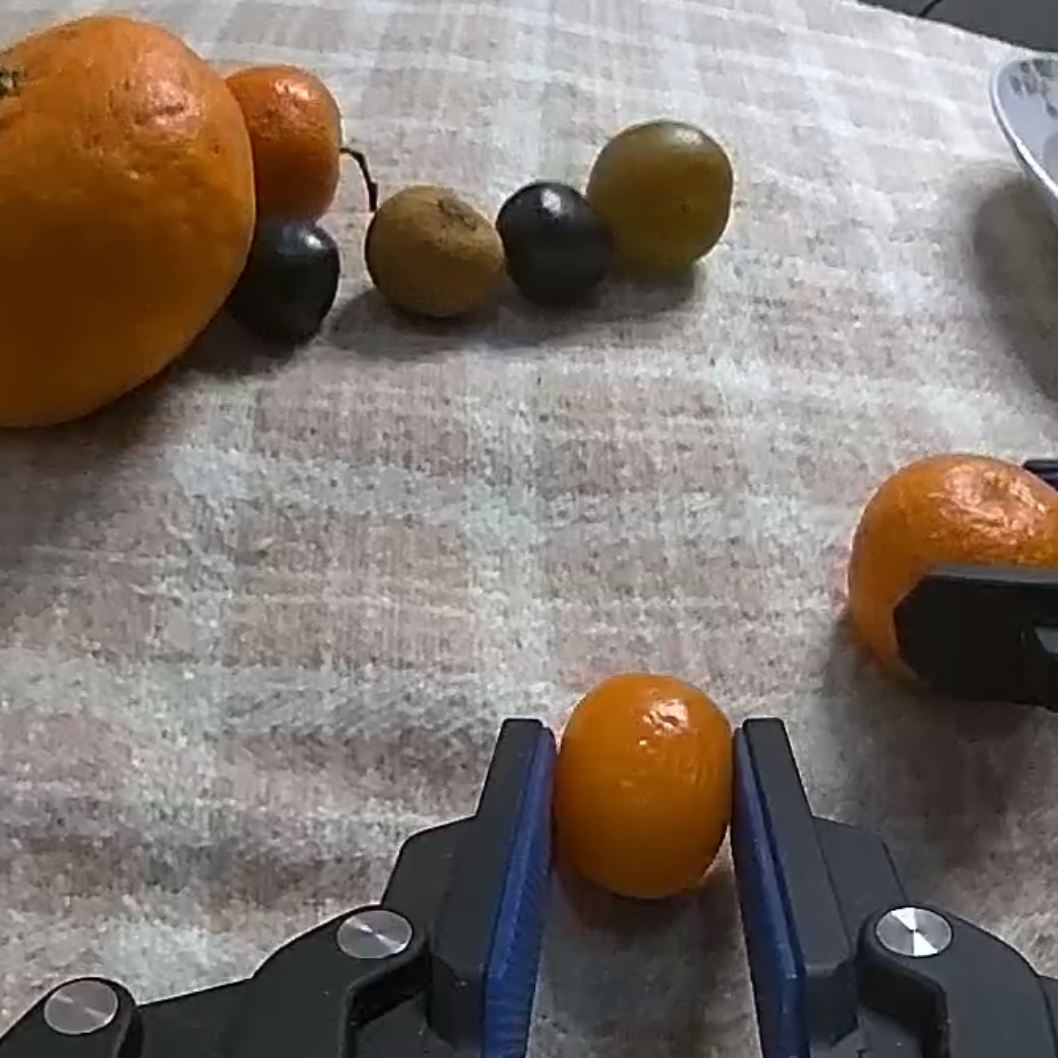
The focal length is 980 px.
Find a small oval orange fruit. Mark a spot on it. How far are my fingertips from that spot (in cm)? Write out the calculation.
Where the fingertips would meet: at (643, 753), depth ≈ 13.1 cm
Small oval orange fruit: at (648, 743), depth ≈ 11.4 cm
Forward = object depth - fingertip depth = 11.4 - 13.1 = -1.7 cm
Right of the fingertips ≈ 0.1 cm
Down from the fingertips ≈ -0.6 cm
Total distance = √(forward² + right² + down²) = √((-1.7)² + 0.1² + (-0.6)²) = 1.8 cm
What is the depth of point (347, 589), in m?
0.143
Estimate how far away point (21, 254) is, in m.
0.116
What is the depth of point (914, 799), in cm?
14.2
